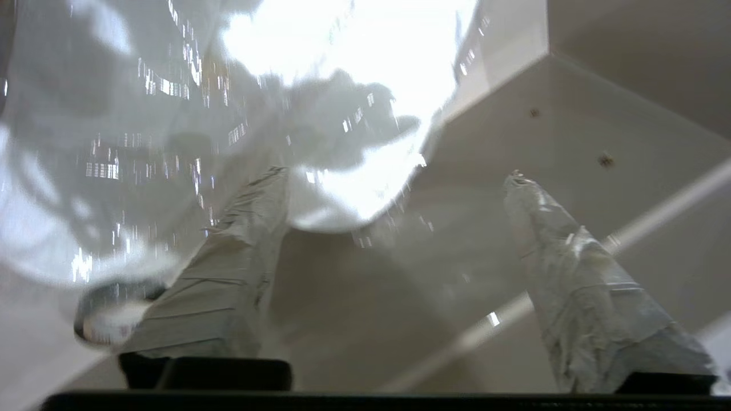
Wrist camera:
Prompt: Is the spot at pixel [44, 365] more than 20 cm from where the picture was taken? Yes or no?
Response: yes

